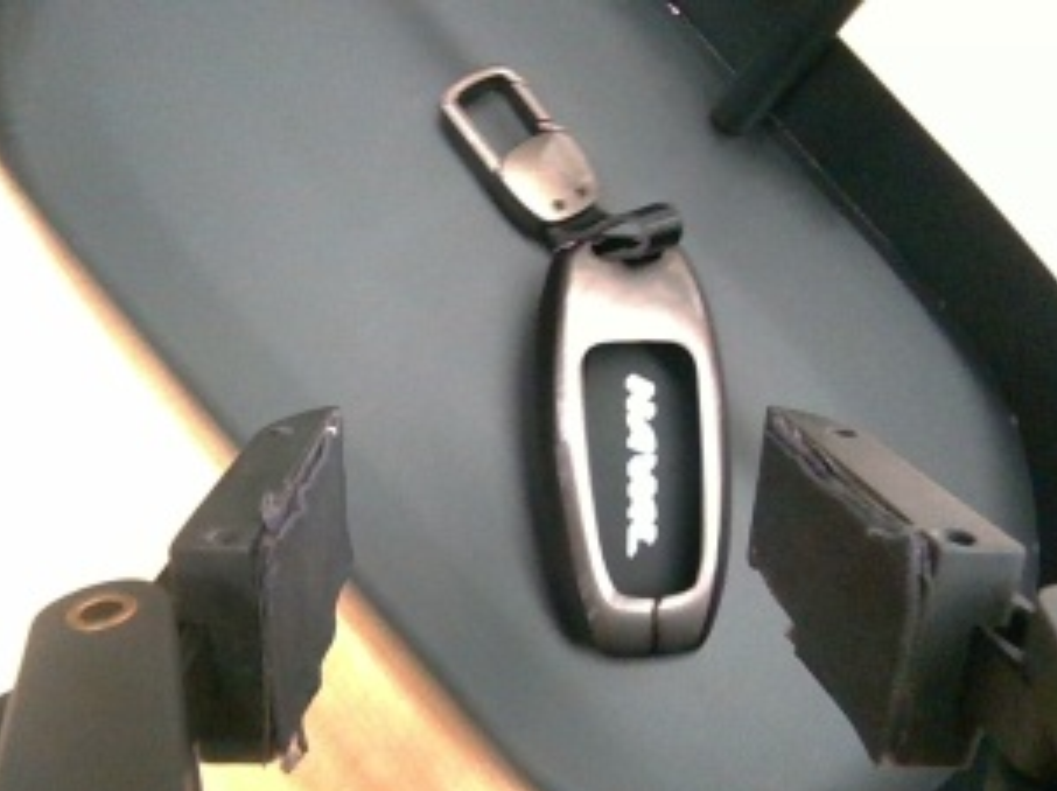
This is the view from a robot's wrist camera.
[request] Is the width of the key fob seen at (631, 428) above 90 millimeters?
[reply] nope
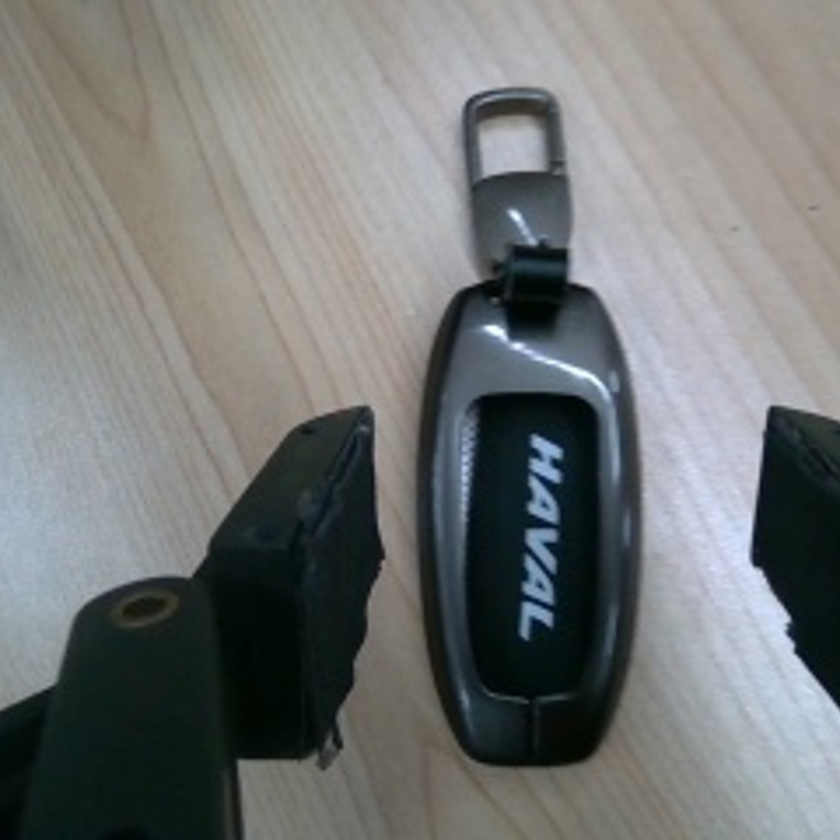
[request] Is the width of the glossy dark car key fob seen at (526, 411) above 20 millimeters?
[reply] yep
